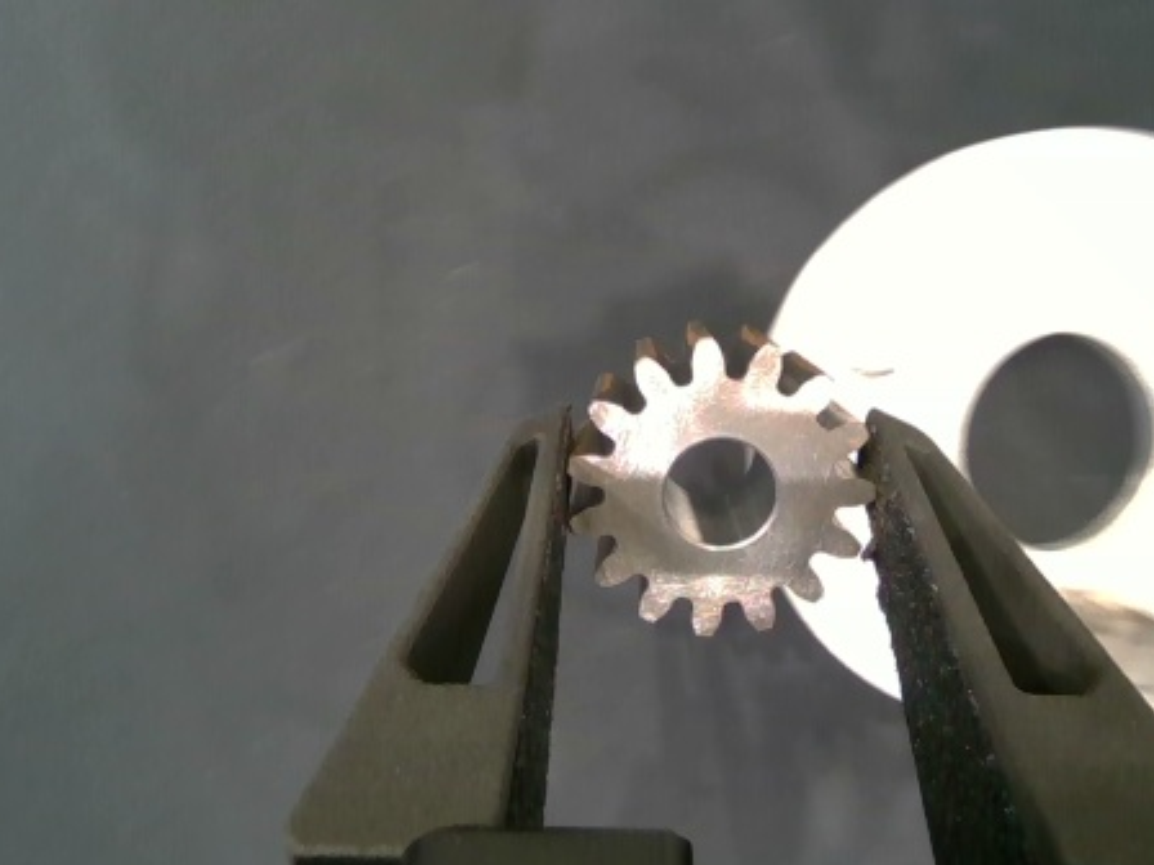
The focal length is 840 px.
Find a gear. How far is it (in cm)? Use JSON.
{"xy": [671, 454], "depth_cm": 11.4}
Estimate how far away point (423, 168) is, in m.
0.19
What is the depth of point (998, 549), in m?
0.10
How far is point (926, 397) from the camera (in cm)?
18.9
